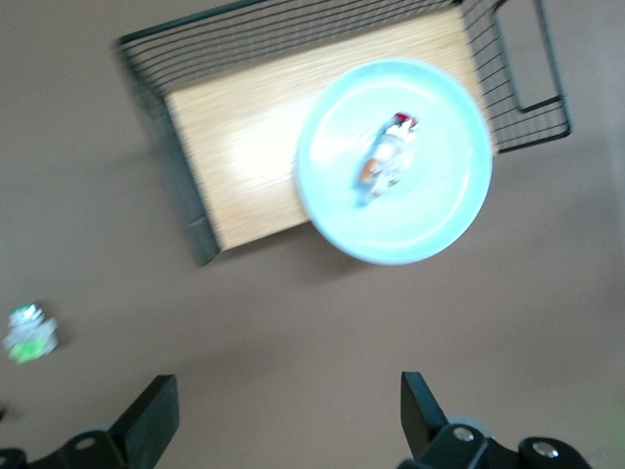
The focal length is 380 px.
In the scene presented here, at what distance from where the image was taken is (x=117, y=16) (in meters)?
0.466

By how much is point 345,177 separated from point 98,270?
353 millimetres

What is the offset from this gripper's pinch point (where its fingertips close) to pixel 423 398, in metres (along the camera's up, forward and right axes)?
(0.009, -0.039, 0.046)

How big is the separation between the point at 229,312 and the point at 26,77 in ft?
1.255

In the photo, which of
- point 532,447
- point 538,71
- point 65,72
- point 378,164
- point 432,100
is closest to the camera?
point 532,447

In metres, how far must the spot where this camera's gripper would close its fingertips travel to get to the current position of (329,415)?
0.437

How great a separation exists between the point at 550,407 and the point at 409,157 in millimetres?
527

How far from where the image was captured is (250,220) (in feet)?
1.163

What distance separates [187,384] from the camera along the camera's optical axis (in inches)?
20.46

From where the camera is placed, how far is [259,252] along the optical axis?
0.517 m

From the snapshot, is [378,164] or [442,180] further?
[442,180]

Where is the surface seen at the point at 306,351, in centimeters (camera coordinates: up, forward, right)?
(-16.0, 53.9, -1.3)

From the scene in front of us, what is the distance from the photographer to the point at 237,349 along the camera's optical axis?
525 millimetres

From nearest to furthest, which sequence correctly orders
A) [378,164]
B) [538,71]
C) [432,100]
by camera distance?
[378,164]
[432,100]
[538,71]

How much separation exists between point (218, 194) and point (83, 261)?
0.262 m

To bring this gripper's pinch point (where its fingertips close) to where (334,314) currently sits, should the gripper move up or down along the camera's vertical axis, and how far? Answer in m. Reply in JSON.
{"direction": "down", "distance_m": 0.045}

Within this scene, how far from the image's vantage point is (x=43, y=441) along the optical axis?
49.9 cm

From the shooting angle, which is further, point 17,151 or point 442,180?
point 17,151

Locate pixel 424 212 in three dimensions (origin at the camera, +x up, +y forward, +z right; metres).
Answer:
(0.026, 0.374, 0.108)

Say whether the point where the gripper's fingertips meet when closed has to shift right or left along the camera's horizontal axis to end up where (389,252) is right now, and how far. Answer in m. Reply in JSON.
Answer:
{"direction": "right", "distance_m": 0.081}

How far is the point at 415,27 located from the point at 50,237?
492 mm

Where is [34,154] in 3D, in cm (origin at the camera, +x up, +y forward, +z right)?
(10.4, 46.7, -35.0)

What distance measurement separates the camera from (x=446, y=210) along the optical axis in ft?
1.237

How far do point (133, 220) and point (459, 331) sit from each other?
1.605 feet

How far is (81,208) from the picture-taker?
1.575ft

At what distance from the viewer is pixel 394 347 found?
1.827ft

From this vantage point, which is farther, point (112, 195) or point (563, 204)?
point (563, 204)
